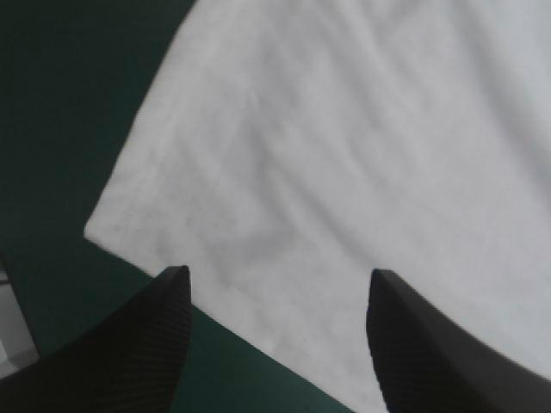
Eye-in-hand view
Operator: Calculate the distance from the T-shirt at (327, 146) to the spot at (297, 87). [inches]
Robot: 1.4
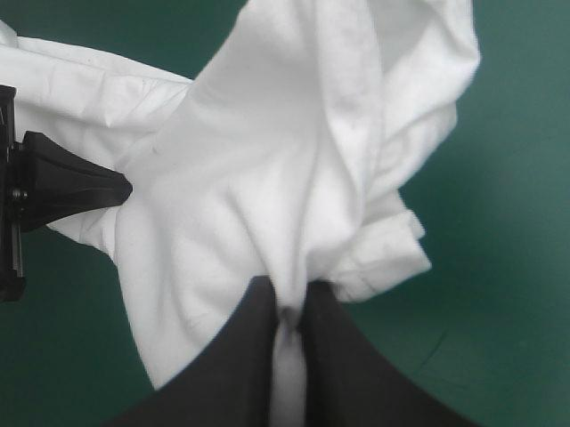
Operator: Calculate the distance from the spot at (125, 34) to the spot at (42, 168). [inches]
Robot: 7.5
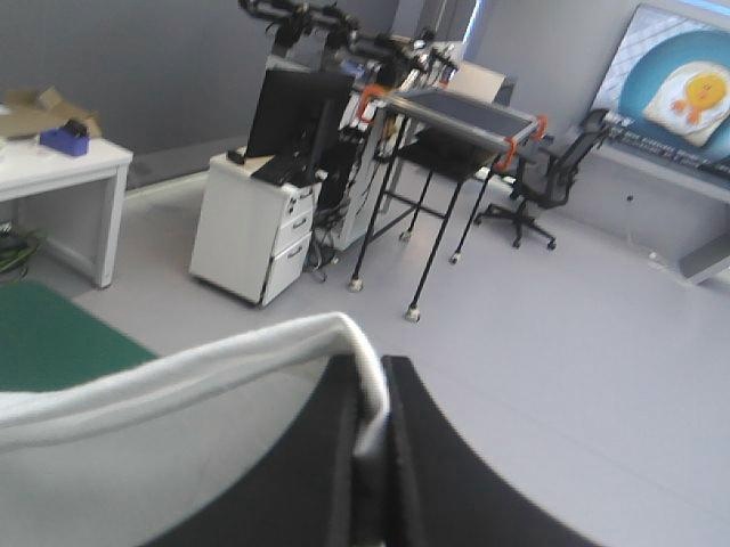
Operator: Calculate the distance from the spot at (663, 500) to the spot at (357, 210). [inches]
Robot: 83.5
